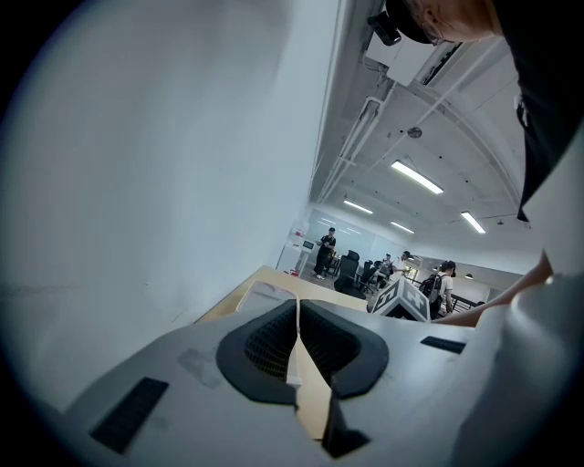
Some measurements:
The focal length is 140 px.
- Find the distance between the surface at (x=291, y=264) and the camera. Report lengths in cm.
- Approx. 217.9 centimetres.
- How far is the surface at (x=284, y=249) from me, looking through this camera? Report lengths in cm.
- Approx. 216.3 centimetres.
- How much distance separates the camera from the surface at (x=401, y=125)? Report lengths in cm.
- Approx. 166.3 centimetres.
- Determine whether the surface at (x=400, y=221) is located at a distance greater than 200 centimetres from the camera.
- Yes.
